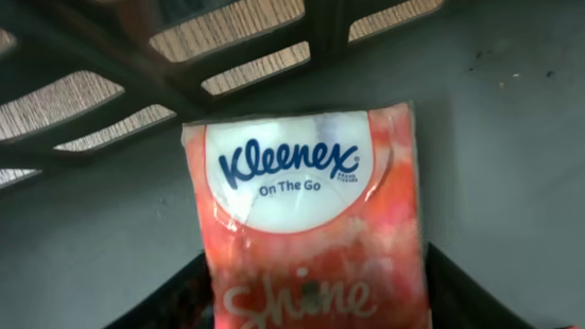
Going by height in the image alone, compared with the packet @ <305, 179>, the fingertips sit lower.
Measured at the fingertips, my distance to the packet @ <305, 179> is 3 cm.
